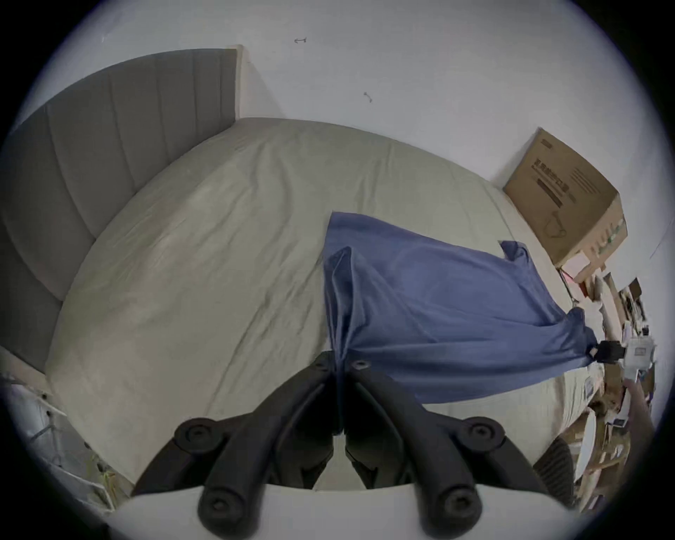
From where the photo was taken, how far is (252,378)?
17.9cm

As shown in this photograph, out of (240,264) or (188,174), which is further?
(188,174)

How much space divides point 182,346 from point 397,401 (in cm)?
23.5

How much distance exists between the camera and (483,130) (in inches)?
25.69

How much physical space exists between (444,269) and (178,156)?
2.521 feet

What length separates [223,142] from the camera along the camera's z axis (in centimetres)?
49.2

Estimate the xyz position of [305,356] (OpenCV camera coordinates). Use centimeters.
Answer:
(-3.6, 9.3, 20.4)

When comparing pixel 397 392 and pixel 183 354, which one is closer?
pixel 397 392

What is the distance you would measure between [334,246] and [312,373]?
23.3 cm

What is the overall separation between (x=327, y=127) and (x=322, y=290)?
0.777 m

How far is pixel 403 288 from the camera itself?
0.302 m

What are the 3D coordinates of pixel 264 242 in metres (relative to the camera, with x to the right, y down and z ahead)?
(-0.109, -0.042, 0.283)

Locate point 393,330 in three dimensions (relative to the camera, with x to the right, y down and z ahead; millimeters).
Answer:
(76, 81, 259)

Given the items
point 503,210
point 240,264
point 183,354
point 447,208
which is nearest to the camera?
point 183,354

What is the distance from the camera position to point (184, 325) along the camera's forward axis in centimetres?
19.0

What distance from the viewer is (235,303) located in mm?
221

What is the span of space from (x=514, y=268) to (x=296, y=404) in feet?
1.816

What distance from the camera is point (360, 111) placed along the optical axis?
0.706m

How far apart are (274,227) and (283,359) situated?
0.658 ft

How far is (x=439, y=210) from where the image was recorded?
443mm

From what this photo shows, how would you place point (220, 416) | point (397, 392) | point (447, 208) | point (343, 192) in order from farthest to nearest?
point (447, 208) → point (343, 192) → point (220, 416) → point (397, 392)

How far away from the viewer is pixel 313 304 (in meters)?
0.241

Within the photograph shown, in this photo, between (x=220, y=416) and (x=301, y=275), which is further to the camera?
(x=301, y=275)
